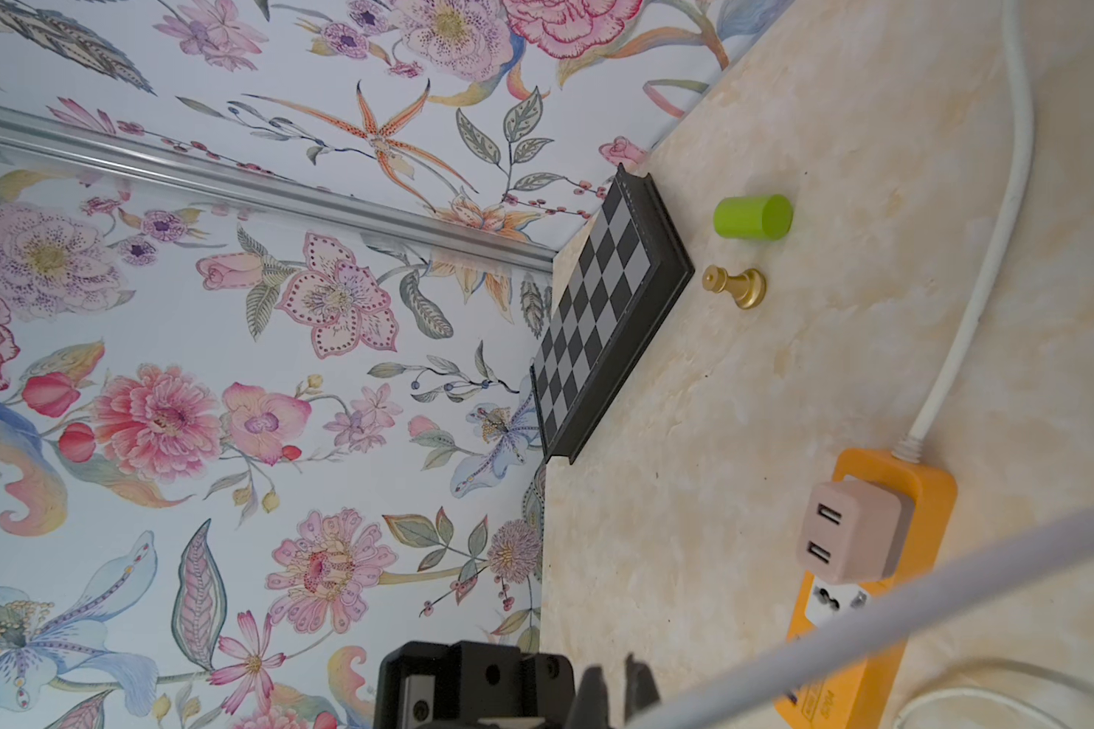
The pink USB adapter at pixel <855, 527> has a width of 5 centimeters.
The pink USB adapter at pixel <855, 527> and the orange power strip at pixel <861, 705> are 11 centimeters apart.
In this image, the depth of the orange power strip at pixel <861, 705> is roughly 26 centimeters.
